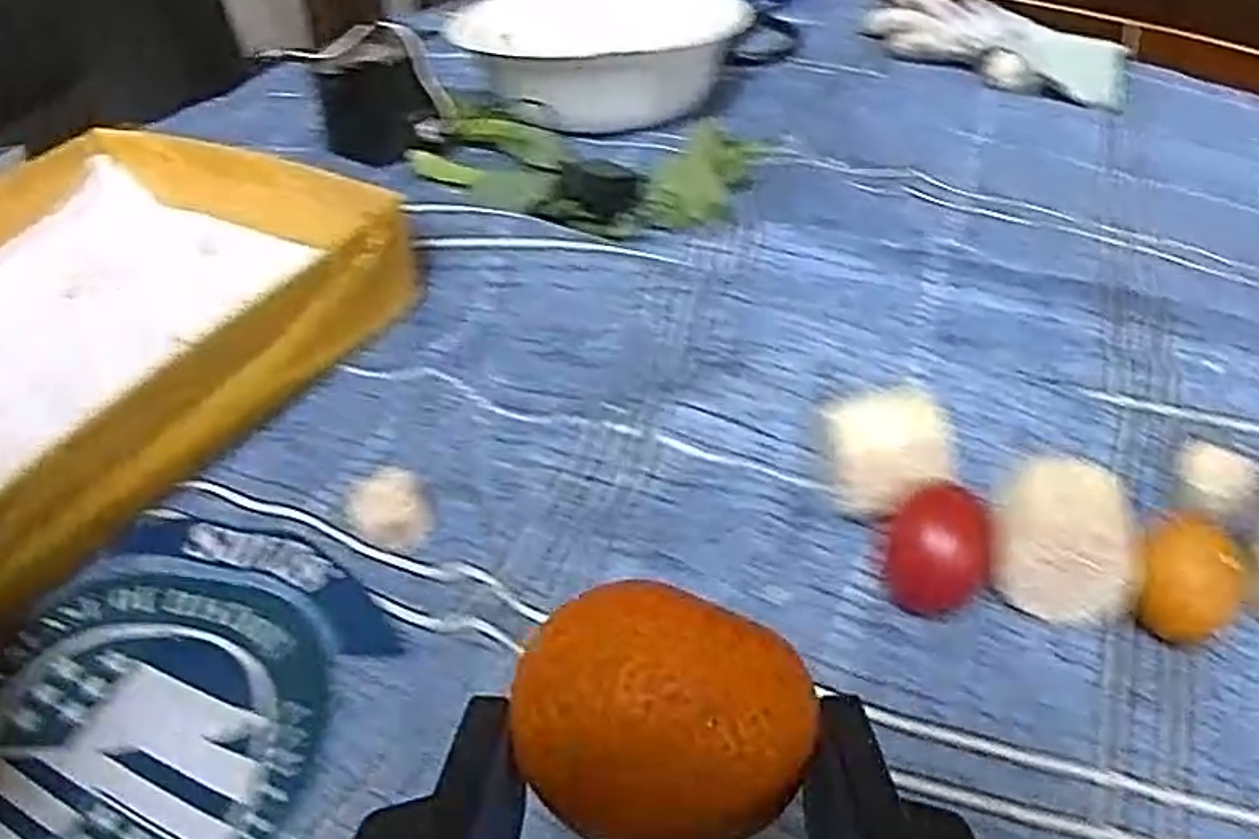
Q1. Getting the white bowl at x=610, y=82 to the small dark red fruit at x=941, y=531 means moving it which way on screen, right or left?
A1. Right.

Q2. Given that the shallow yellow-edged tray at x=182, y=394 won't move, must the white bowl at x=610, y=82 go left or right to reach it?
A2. Left.

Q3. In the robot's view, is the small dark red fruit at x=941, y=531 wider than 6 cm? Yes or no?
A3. No.

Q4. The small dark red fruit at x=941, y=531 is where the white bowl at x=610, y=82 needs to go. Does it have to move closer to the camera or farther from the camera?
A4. Closer.

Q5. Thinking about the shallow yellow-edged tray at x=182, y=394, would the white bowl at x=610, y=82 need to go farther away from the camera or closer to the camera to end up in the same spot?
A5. Closer.

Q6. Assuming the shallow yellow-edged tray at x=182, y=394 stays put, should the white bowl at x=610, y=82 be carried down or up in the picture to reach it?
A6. Down.

